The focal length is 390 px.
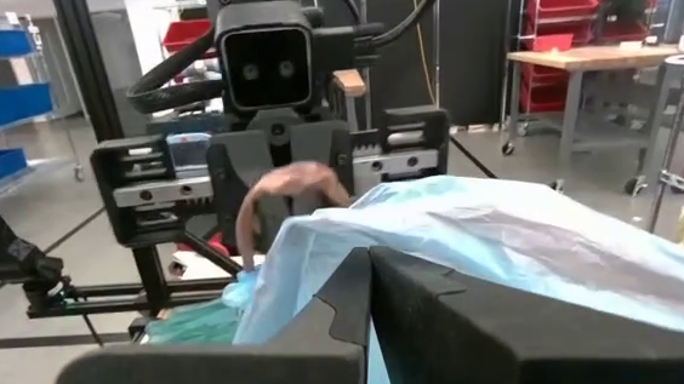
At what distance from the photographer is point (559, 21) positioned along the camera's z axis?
388.1cm

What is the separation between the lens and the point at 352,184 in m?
0.19

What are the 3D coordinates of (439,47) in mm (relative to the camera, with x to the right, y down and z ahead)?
(1113, -1654, 4518)

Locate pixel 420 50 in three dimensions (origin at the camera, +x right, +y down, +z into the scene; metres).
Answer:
(0.892, -1.628, 4.521)

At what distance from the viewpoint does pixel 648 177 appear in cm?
293.2

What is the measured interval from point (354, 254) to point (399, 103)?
15.650ft

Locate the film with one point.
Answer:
(499, 234)

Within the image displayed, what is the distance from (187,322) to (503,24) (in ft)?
15.59

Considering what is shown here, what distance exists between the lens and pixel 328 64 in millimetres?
209

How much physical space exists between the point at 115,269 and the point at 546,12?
4.45 metres

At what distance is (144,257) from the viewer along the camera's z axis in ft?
2.43

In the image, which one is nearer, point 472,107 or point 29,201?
point 29,201

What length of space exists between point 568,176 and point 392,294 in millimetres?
3812

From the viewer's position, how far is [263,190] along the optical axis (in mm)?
163

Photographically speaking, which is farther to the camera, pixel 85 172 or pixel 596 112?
pixel 85 172

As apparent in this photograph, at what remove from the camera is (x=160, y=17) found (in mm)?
4465

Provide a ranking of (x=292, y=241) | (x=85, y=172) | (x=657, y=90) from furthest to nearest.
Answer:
(x=85, y=172)
(x=657, y=90)
(x=292, y=241)

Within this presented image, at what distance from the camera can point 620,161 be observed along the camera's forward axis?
3.58m
